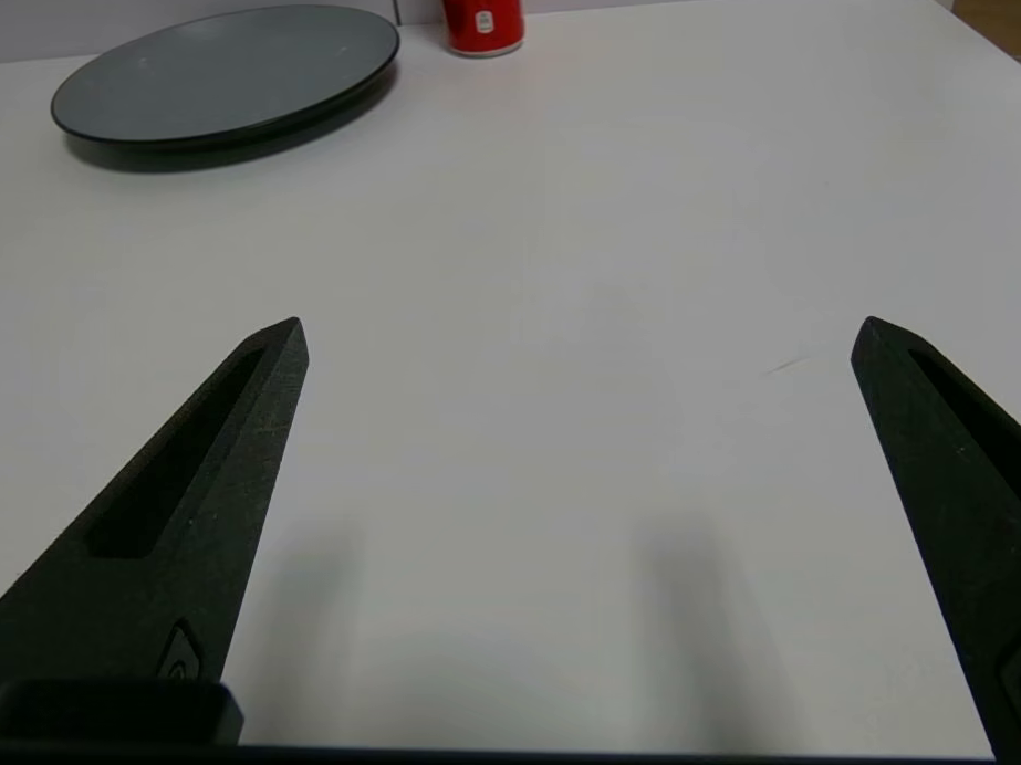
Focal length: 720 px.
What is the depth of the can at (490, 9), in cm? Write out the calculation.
Real size ≈ 5.3 cm
Opposite edges: (446, 15), (521, 6)
Apparent size = √((521 - 446)² + (15 - 6)²) = 76 px
Distance from the camera = focal length × real size / apparent size = 720 × 5.3 / 76 = 50.2 cm
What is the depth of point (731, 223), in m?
0.33
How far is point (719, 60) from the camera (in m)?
0.47
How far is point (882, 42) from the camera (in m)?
0.48
